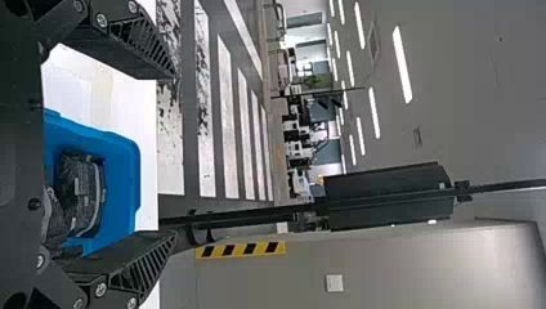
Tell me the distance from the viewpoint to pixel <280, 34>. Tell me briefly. Depth: 7.63 meters.
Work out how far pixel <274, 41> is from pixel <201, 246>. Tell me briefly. Just about 6.48 meters.
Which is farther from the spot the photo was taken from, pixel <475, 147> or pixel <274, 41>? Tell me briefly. Pixel <274, 41> is further.
